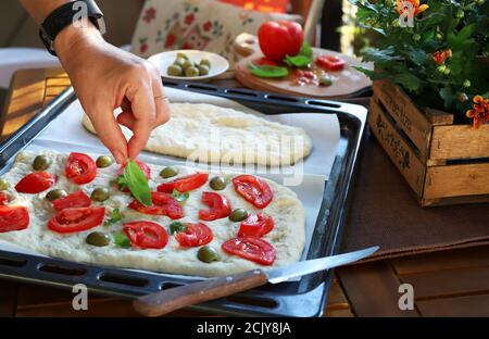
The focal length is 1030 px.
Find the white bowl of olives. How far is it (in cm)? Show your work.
Position in the image: (189, 64)
Edges: (149, 60), (228, 66)
Span in pixels = sqrt((228 - 149)**2 + (66 - 60)**2) = 79 px
Real span ~ 11.4 cm
Depth = focal length * real span / span in pixels = 1030 * 11.4 / 79 = 148.6 cm
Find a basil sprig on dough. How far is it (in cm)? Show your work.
Position in the image: (137, 183)
Edges: (127, 162), (148, 205)
Span in pixels = sqrt((148 - 127)**2 + (205 - 162)**2) = 48 px
Real span ~ 5.2 cm
Depth = focal length * real span / span in pixels = 1030 * 5.2 / 48 = 111.6 cm
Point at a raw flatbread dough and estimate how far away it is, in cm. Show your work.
Position in the image: (224, 136)
Edges: (83, 123), (311, 147)
Span in pixels = sqrt((311 - 83)**2 + (147 - 123)**2) = 229 px
Real span ~ 28.3 cm
Depth = focal length * real span / span in pixels = 1030 * 28.3 / 229 = 127.3 cm
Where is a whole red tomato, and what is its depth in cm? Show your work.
Position in the image: (280, 39)
Edges: (260, 42), (303, 36)
Span in pixels = sqrt((303 - 260)**2 + (42 - 36)**2) = 43 px
Real span ~ 6.4 cm
Depth = focal length * real span / span in pixels = 1030 * 6.4 / 43 = 153.3 cm
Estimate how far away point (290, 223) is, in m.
1.087
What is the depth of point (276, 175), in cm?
120.7
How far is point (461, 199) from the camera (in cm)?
113.4
